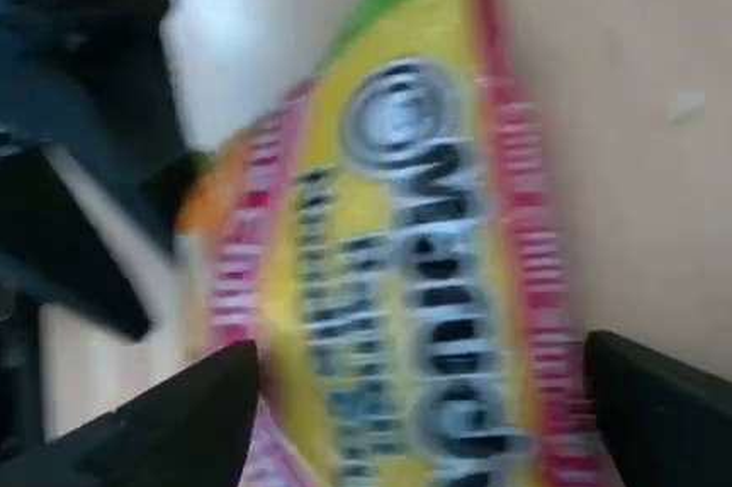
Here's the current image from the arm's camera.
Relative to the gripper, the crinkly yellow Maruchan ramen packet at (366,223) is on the left.
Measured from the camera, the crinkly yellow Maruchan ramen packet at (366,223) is 10 cm away.
